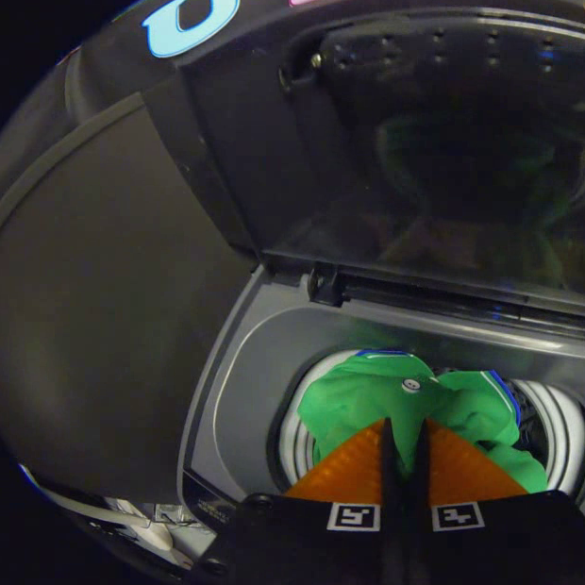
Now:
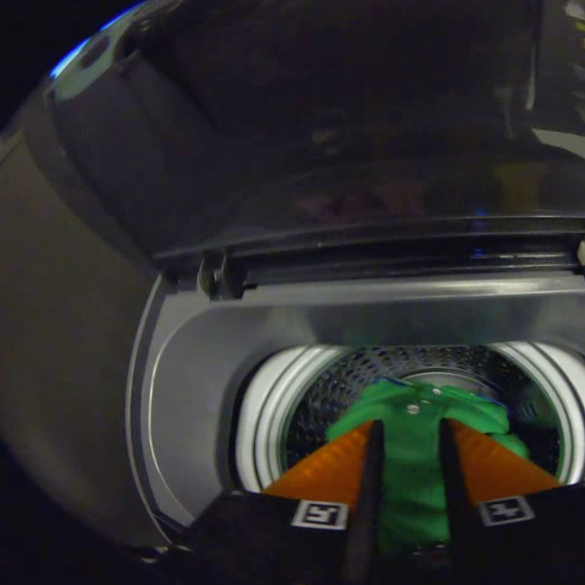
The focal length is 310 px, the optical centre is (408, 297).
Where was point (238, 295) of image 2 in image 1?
[336, 304]
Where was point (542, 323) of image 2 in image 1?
[555, 372]
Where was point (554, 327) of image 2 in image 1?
[563, 377]
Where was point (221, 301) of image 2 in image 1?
[320, 304]
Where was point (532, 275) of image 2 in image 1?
[557, 339]
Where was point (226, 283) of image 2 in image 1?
[331, 292]
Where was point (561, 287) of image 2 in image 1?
[576, 352]
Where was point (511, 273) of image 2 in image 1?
[543, 334]
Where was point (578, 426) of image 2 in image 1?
[561, 453]
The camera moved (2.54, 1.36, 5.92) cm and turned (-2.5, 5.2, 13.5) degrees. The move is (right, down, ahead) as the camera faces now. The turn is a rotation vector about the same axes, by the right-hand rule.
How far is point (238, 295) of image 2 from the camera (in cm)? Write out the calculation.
Match in image 1: (336, 304)
Lens distortion: too large to triangulate
Depth by eye ≈ 16.1 cm
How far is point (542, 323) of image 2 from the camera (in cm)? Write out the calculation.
Match in image 1: (555, 372)
Lens distortion: too large to triangulate
Depth by eye ≈ 16.1 cm
